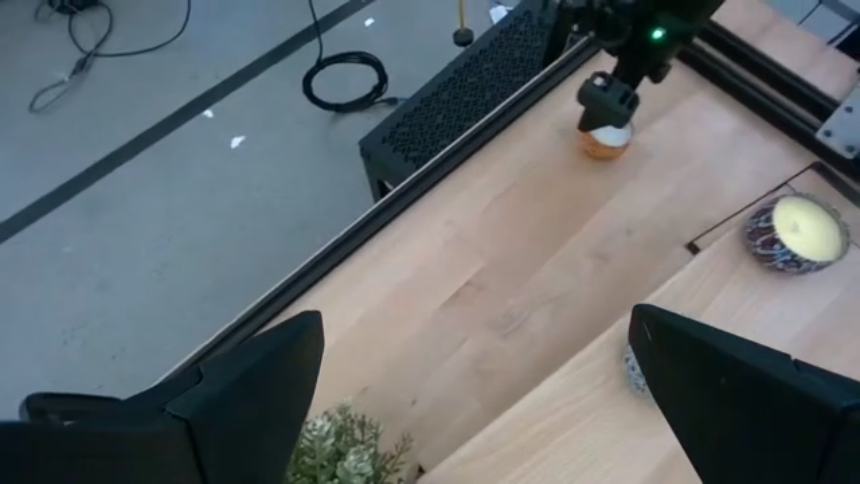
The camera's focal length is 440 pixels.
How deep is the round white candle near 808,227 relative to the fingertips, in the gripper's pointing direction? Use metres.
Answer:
0.216 metres
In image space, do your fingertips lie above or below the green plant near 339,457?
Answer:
Above
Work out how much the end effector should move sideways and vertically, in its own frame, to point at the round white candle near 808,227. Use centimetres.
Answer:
Right by 27.3 centimetres, down by 4.2 centimetres
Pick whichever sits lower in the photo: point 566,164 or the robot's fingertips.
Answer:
The robot's fingertips
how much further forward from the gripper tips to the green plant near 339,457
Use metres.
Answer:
0.119 metres
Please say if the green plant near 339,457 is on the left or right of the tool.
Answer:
Left
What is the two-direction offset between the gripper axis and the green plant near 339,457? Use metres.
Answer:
Left by 0.071 metres, down by 0.167 metres
